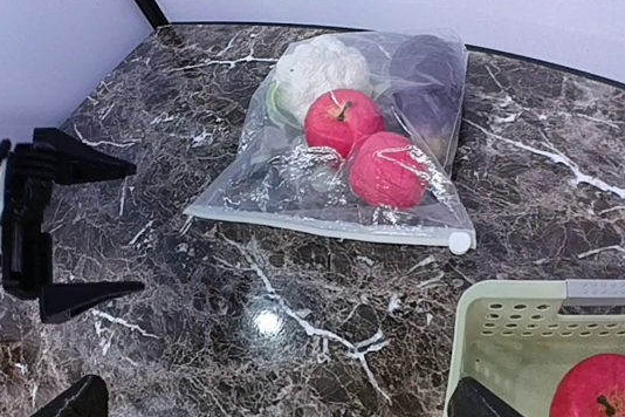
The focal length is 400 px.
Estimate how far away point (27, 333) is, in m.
0.427
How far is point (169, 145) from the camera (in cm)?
52.5
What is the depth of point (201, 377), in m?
0.321
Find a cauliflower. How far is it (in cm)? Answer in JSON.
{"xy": [321, 66], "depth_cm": 38.9}
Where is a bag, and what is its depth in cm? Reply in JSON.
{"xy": [350, 136], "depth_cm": 33.9}
